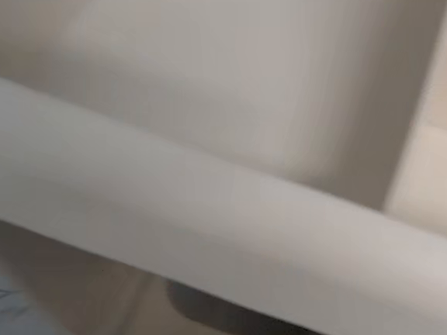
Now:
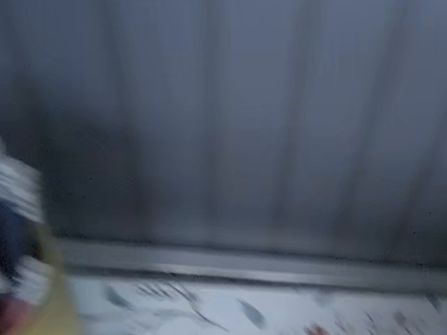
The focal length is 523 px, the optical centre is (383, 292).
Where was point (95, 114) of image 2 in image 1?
out of view
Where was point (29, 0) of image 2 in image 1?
out of view
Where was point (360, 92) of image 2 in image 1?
out of view
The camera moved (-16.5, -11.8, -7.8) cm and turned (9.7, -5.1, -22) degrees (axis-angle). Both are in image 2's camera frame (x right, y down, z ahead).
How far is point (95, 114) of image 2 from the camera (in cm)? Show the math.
Match in image 1: out of view, so can't triangulate
Estimated depth: about 33.4 cm
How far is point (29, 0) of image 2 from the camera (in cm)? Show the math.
Match in image 1: out of view, so can't triangulate
Estimated depth: about 27.5 cm
